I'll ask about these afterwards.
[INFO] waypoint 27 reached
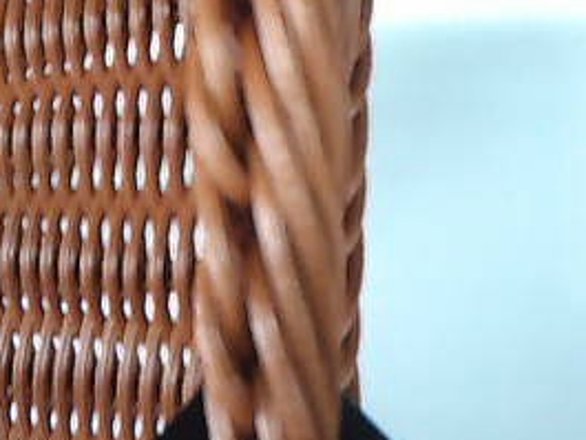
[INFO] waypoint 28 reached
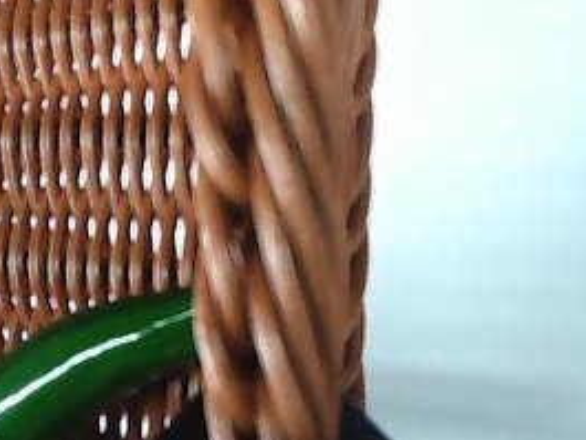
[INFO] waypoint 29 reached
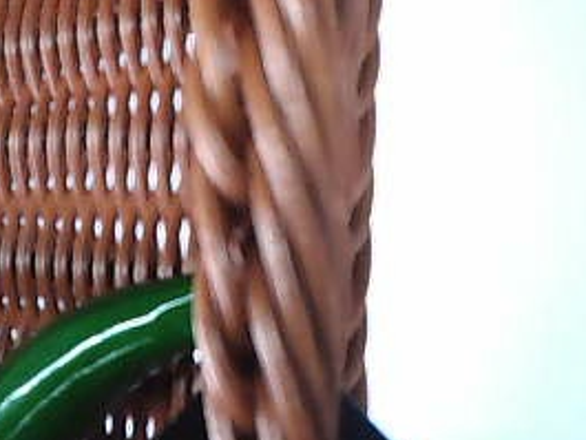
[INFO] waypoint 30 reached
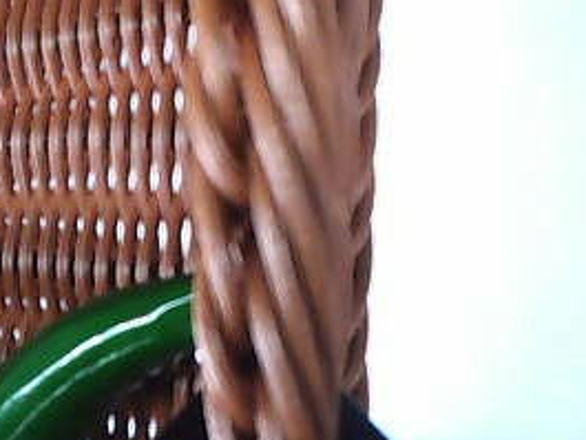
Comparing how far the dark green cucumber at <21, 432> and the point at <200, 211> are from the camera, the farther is the dark green cucumber at <21, 432>.
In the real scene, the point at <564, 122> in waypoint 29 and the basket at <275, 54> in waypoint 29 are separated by 0.33 metres, point to point.
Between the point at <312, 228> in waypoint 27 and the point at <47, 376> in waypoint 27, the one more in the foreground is the point at <312, 228> in waypoint 27.
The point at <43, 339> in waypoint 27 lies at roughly 0.20 metres from the camera.
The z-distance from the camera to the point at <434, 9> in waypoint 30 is 0.47 metres.
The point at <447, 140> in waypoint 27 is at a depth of 0.41 metres.
